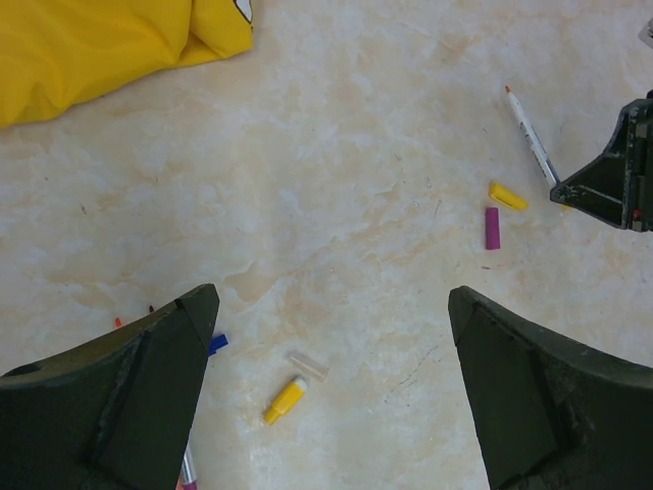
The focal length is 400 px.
(1) If a sideways scanning beam hits the white pen @ 532,137 after the blue cap @ 220,344, is it travelling toward the right or left?
Solution: right
(2) In image terms, which way, right or left, should the gripper shift to go from the white pen @ 532,137 over to the blue cap @ 220,344?
Solution: left
